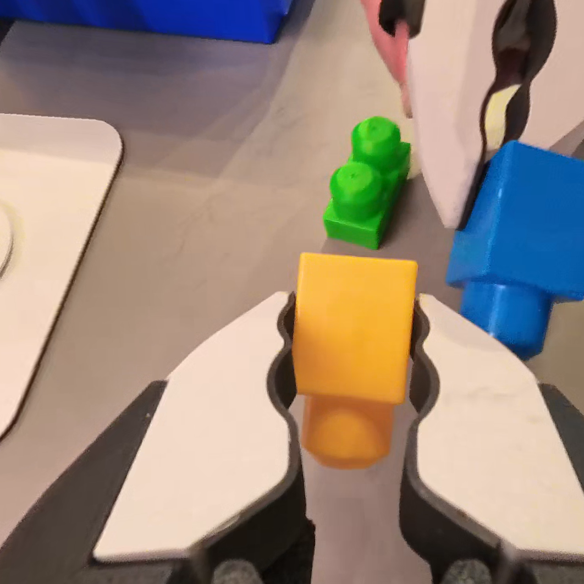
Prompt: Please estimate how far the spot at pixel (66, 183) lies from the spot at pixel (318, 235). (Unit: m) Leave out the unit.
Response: 0.171

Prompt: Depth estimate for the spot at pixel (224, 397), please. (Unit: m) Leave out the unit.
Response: 0.089

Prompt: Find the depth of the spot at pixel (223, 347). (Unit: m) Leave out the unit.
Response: 0.104

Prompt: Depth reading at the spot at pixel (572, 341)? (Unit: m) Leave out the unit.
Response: 0.207

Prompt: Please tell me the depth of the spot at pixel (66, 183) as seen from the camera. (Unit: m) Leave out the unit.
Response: 0.319

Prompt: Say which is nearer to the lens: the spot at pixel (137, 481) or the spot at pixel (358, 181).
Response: spot at pixel (137, 481)

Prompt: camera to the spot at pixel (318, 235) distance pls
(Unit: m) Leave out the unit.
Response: 0.267

